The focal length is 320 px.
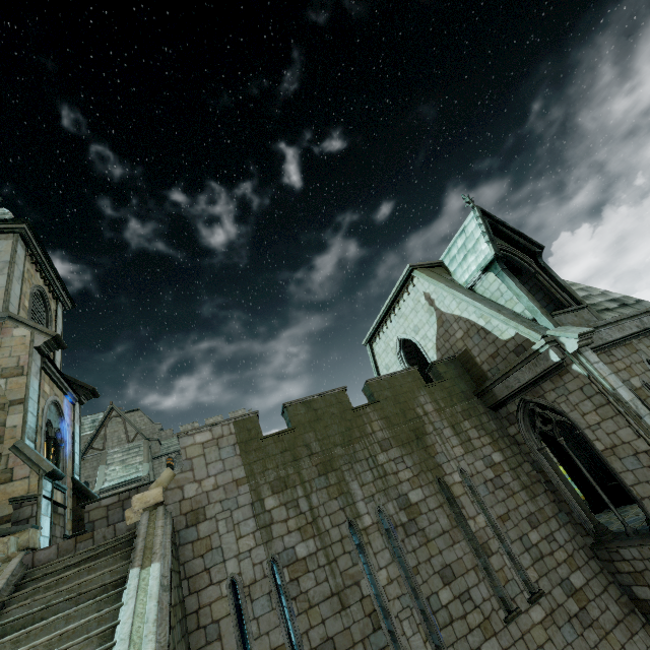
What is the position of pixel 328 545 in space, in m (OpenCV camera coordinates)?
(0.09, 5.80, 8.53)

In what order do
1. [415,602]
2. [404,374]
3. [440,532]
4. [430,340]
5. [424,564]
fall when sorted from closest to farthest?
[415,602], [424,564], [440,532], [404,374], [430,340]

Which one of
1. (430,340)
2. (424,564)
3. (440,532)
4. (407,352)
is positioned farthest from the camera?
(407,352)

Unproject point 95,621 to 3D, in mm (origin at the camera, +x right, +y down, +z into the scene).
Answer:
(-3755, 4854, 5328)

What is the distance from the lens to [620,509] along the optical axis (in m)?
14.7

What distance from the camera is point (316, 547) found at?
27.7 ft

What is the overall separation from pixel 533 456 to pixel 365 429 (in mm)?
6069

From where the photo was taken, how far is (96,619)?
5344mm

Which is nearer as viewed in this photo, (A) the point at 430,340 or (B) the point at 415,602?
(B) the point at 415,602

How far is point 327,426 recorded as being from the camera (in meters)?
10.5

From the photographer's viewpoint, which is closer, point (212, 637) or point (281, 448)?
point (212, 637)

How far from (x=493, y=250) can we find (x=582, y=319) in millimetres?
3788

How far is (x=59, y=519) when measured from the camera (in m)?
9.66

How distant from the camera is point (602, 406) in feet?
30.1

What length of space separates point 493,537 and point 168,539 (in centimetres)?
893

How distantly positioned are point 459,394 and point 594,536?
5.53 metres

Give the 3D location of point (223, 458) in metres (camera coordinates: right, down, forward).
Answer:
(-2.86, 3.78, 9.20)

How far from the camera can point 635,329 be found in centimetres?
1170

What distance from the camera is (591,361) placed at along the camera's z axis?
9492 millimetres

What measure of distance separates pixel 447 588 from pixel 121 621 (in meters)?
7.68

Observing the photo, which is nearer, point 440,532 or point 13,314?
point 440,532

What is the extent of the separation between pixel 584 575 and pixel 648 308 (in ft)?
32.2

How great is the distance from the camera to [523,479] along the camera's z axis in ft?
36.1
